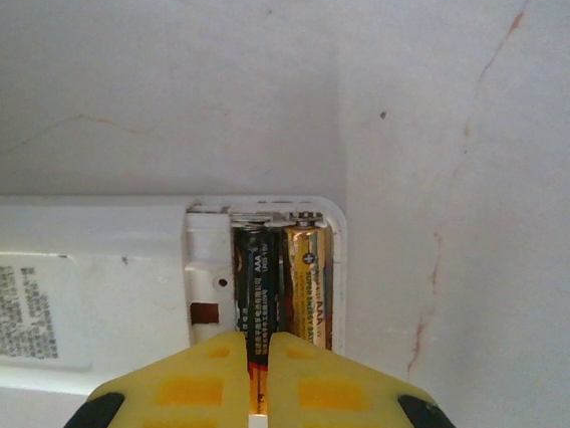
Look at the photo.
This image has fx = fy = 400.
Query: If a cursor that belongs on the white remote @ (86, 290) sat on the gold battery @ (307, 285) instead, which way would it be off, right or left? Answer in JSON.
Result: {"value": "right"}
Query: If your gaze crosses the photo side to side and lands on the white remote @ (86, 290) earlier than the dark battery @ (257, 270), which edge is it heading toward, right or left? Answer in JSON.
Result: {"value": "right"}
